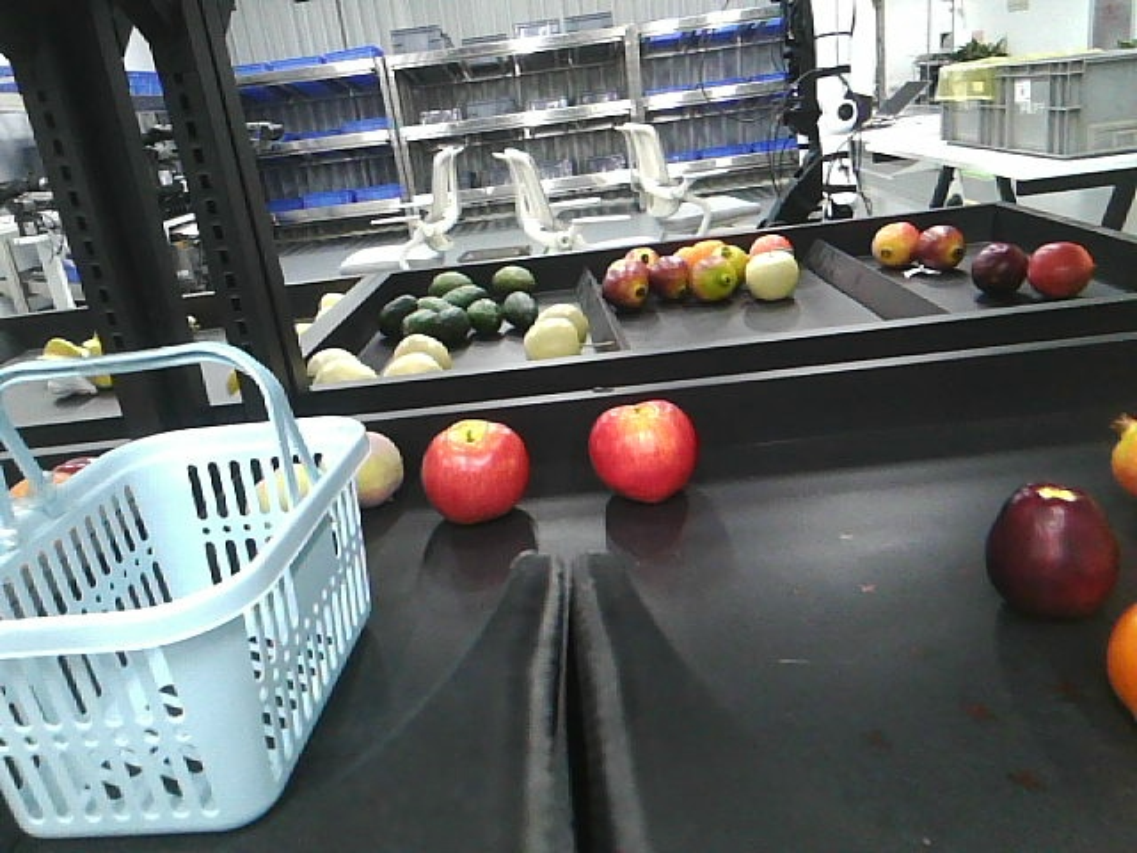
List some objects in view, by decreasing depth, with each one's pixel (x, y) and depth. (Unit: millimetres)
1. red apple: [766, 242], 1545 mm
2. red apple: [894, 246], 1482 mm
3. dark red apple: [668, 276], 1463 mm
4. red apple: [626, 283], 1433 mm
5. dark red apple: [940, 246], 1419 mm
6. dark red apple: [999, 269], 1238 mm
7. pale yellow fruit: [571, 311], 1212 mm
8. red apple: [1056, 269], 1187 mm
9. pale yellow fruit: [416, 342], 1159 mm
10. pale yellow fruit: [549, 338], 1128 mm
11. pale yellow fruit: [411, 363], 1071 mm
12. red apple: [473, 471], 765 mm
13. red apple: [645, 452], 763 mm
14. dark red apple: [1052, 551], 543 mm
15. orange fruit: [1121, 645], 468 mm
16. light blue plastic basket: [182, 612], 413 mm

